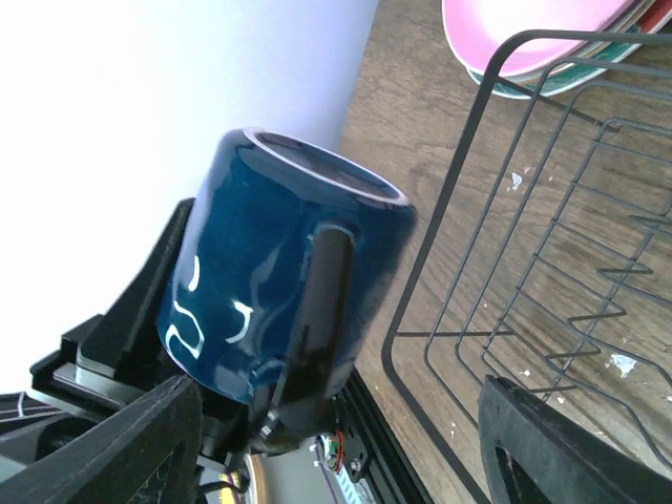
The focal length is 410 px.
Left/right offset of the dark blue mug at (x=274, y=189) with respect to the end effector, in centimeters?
left 2.1 cm
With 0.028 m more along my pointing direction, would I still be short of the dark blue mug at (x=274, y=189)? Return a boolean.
true
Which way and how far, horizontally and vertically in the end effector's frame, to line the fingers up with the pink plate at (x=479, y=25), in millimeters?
right 123 mm; up 101 mm
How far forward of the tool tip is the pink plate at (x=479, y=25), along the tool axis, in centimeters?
34.1 cm
